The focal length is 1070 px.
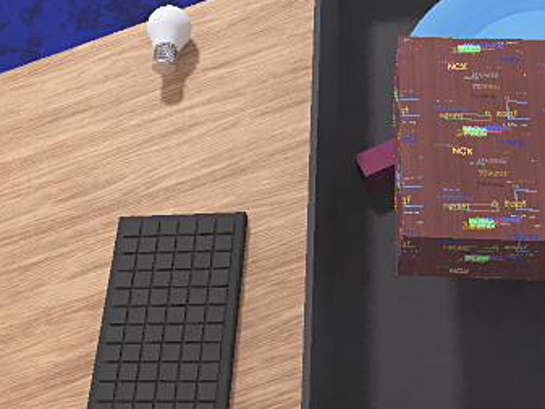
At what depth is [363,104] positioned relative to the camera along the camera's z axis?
3.606 feet

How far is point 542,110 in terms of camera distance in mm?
867

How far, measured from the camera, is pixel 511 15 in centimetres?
107.5

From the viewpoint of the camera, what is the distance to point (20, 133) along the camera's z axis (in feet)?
3.844

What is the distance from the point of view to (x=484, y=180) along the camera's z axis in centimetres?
83.0

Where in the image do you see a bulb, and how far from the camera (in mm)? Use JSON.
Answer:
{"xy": [167, 37], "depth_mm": 1152}

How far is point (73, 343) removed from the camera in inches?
40.07
